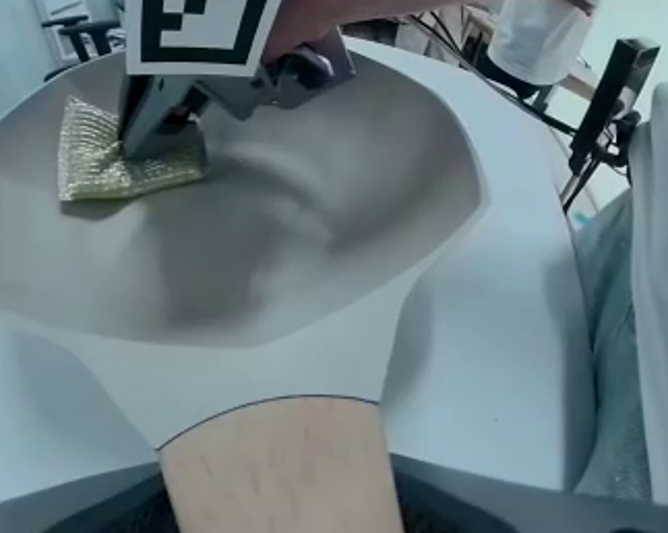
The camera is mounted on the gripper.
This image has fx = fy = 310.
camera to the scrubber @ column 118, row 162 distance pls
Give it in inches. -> ~8.1in
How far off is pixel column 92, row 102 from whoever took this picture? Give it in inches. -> ~7.8in
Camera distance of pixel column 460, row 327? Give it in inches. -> ~8.8in
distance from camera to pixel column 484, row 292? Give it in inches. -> ~9.8in
